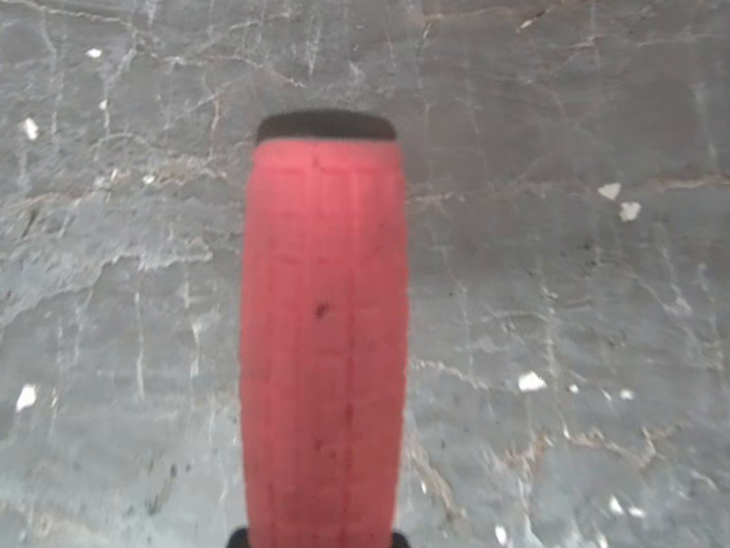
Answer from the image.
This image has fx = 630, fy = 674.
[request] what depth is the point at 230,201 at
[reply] About 17.3 cm.
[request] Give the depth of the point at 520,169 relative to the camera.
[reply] About 17.7 cm.
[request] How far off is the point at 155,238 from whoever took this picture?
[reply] About 17.2 cm.
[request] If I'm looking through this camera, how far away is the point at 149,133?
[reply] About 17.1 cm.
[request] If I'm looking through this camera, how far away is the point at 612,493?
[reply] About 18.2 cm.
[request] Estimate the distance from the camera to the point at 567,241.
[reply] About 17.9 cm.
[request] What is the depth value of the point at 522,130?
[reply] About 17.7 cm.
